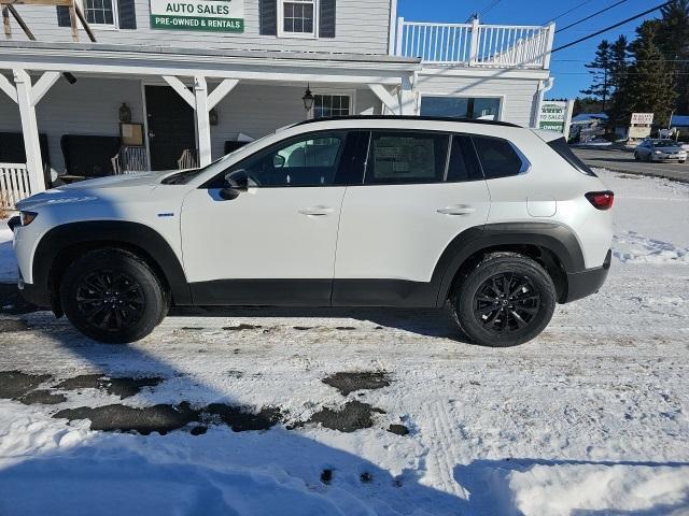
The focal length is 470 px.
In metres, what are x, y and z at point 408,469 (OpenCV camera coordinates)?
(0.33, 1.09, 2.40)

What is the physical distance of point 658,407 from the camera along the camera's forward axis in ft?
9.78

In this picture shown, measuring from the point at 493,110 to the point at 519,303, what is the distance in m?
10.7

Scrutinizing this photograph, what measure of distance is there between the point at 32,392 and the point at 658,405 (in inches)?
159

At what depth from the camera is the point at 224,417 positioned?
9.16ft

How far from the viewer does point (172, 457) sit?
7.90 ft

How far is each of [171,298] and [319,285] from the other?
47.2 inches

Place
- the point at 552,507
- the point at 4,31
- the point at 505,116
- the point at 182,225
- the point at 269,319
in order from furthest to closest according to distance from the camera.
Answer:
1. the point at 505,116
2. the point at 4,31
3. the point at 269,319
4. the point at 182,225
5. the point at 552,507

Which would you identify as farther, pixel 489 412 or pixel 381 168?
pixel 381 168

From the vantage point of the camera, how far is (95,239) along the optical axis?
11.5 feet

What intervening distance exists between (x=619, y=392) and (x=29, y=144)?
32.9 feet

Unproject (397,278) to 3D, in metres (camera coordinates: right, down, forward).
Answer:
(0.42, 0.16, 3.64)

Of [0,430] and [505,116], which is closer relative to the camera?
[0,430]

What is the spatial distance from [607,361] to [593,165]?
2897 centimetres

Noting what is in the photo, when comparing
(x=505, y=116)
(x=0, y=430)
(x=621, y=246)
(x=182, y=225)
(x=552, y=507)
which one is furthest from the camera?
(x=505, y=116)

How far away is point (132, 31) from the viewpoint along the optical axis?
11.1 metres

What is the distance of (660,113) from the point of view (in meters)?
62.0

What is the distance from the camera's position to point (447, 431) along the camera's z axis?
2.70 meters

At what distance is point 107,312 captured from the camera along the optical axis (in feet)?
11.8

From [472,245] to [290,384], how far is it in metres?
1.70

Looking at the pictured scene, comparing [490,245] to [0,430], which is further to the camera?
[490,245]

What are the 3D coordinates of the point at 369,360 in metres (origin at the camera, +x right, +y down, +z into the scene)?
(0.19, 0.78, 3.53)

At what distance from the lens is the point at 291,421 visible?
2764 mm
